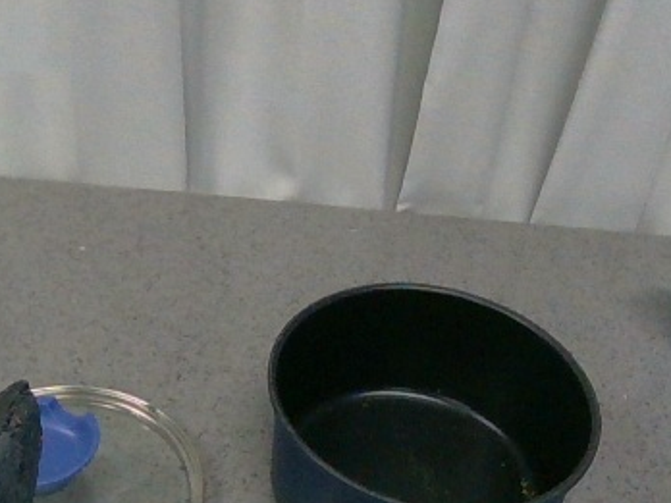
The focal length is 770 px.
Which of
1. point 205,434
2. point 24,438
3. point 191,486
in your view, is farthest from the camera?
point 205,434

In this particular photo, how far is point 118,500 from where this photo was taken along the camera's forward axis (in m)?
0.41

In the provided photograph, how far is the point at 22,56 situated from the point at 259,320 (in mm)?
323

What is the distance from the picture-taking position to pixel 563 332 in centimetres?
60.0

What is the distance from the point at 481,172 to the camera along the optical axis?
707 mm

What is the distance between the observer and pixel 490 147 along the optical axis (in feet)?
2.28

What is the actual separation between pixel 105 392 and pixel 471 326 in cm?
23.1

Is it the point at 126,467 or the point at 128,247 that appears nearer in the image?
the point at 126,467

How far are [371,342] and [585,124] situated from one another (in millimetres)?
313

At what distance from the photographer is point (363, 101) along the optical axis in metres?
0.67

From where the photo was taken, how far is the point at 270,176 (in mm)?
722

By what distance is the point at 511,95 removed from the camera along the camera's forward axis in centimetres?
67.5

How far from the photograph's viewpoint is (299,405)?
0.46 metres

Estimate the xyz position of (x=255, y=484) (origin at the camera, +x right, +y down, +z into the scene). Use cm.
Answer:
(-4.6, 13.4, 43.6)

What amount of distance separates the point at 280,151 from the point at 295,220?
6.6cm

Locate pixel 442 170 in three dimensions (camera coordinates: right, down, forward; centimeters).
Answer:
(9.5, -7.2, 70.3)

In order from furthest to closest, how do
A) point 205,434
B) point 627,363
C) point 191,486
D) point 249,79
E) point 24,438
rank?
point 249,79 → point 627,363 → point 205,434 → point 191,486 → point 24,438

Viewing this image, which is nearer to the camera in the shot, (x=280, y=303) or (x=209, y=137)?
(x=280, y=303)

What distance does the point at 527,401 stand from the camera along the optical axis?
0.46m

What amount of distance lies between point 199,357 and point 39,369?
4.21 inches

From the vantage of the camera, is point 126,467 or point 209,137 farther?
point 209,137

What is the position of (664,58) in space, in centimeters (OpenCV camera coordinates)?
(26.2, -15.4, 63.5)

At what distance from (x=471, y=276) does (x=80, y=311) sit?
1.041 feet
